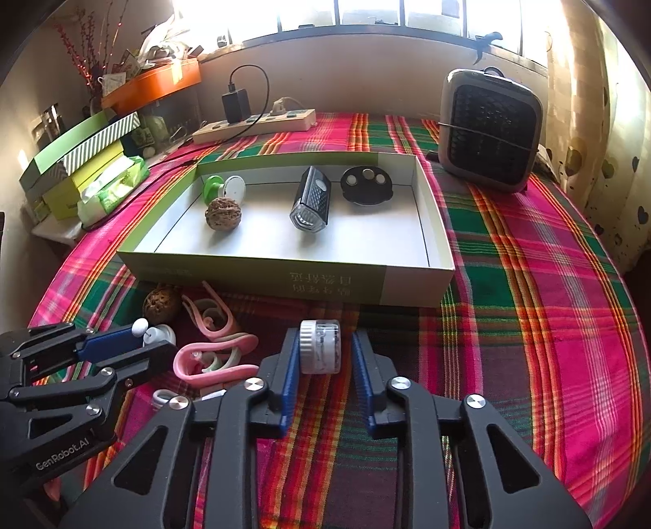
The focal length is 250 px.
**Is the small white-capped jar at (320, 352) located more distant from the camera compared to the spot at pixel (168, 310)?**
no

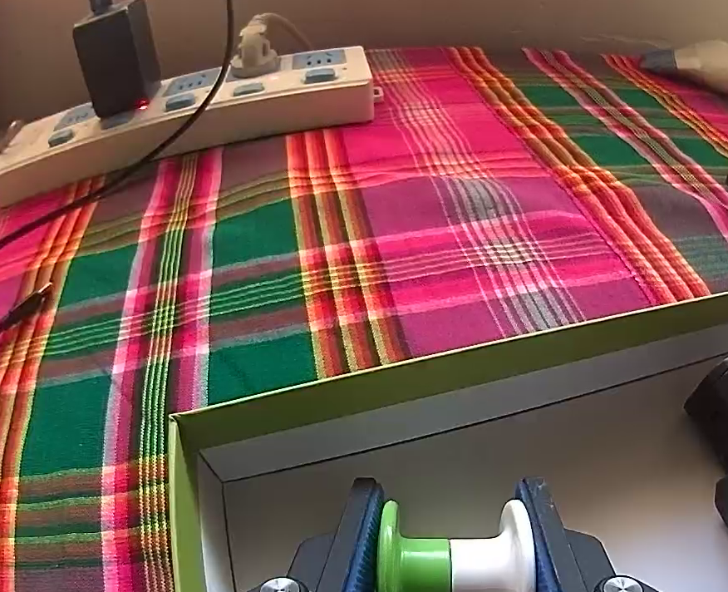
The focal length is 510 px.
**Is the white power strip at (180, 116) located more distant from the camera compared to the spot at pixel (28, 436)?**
yes

